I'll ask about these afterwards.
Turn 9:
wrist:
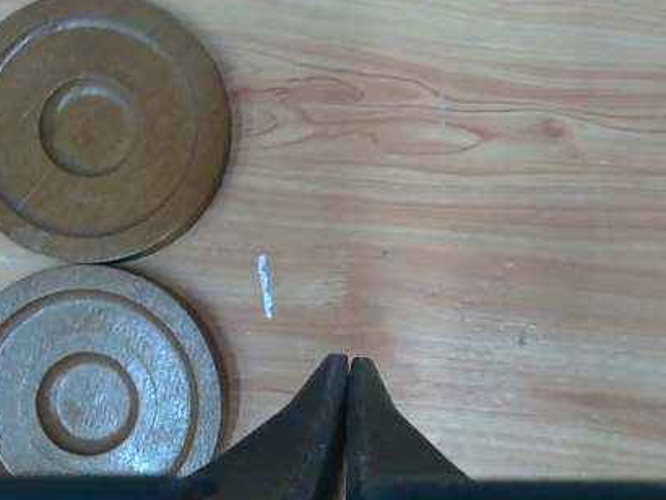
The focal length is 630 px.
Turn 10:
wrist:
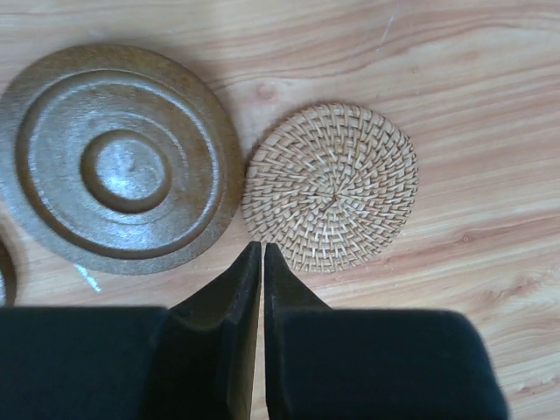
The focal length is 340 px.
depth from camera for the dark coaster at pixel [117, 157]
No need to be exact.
About 16 centimetres from the camera.
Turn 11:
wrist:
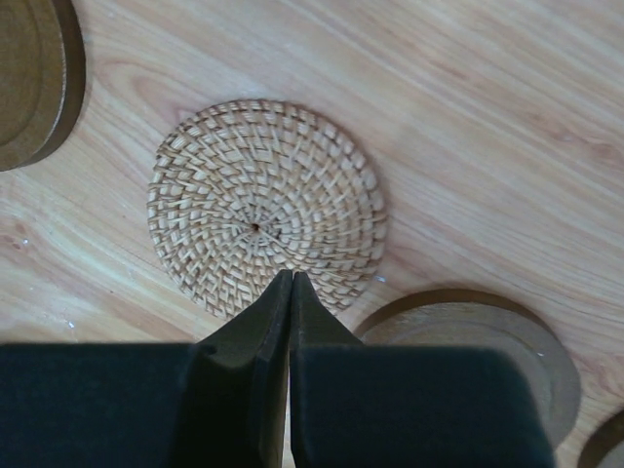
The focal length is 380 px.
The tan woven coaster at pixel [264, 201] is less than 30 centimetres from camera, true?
Yes
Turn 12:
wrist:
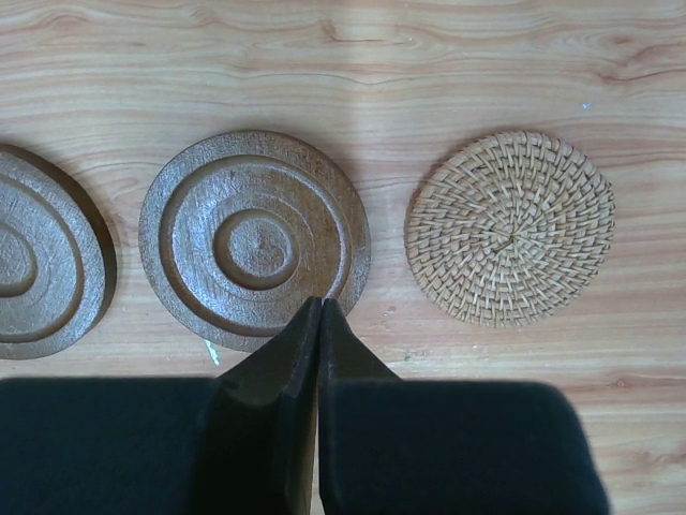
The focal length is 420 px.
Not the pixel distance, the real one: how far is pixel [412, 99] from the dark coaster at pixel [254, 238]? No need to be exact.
Close to 10 centimetres.
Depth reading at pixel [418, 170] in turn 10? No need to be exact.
Around 19 centimetres.
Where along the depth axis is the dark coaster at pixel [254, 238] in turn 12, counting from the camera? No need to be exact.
Roughly 20 centimetres.
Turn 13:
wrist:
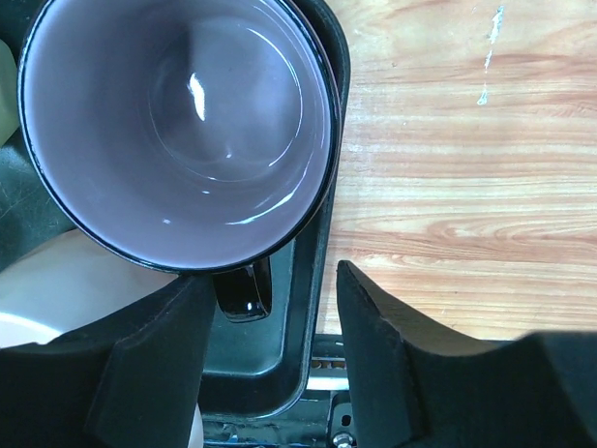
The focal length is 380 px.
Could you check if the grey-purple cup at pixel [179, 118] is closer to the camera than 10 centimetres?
No
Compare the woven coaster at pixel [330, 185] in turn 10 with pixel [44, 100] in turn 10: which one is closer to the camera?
Looks like pixel [44, 100] in turn 10.
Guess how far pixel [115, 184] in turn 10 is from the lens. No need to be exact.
Looks like 16 centimetres.
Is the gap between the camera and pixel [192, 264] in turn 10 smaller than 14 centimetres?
No
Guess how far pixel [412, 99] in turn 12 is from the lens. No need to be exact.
Maybe 18 centimetres.
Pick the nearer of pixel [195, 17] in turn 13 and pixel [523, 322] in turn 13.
Looks like pixel [195, 17] in turn 13.
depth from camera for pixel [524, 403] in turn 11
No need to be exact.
Somewhere near 3 centimetres.
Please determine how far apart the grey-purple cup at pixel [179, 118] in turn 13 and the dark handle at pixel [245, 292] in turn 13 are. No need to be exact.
8 centimetres or so.
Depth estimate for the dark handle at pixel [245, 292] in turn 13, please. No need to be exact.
Roughly 14 centimetres from the viewpoint.
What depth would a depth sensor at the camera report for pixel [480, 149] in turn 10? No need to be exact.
That's 20 centimetres.
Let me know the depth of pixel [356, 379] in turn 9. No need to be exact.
It's roughly 12 centimetres from the lens.
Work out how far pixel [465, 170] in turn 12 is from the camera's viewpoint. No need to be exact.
It's about 19 centimetres away.
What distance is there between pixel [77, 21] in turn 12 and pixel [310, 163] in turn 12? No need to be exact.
About 11 centimetres, straight-line.
